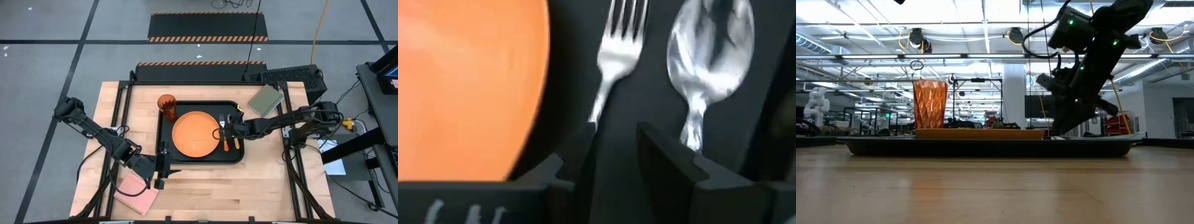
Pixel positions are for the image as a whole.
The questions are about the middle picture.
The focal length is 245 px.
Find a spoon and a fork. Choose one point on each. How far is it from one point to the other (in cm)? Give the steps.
Spoon: pixel (711, 28), depth ≈ 13.7 cm
Fork: pixel (617, 50), depth ≈ 15.2 cm
Gap across the image ≈ 5.2 cm
Depth gap = 15.2 − 13.7 = 1.5 cm
Total distance = √(gap across the image² + depth gap²) = √(5.2² + 1.5²) = 5.4 cm
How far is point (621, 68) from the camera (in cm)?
14.9
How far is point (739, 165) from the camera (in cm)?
12.5
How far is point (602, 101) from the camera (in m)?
0.14
